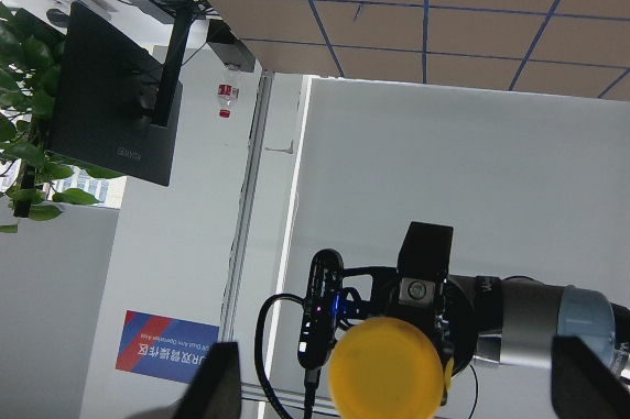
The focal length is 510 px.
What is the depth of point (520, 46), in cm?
115.7
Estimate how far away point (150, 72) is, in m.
1.332
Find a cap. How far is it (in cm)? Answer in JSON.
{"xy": [387, 368], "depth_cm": 26.7}
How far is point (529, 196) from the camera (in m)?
2.498
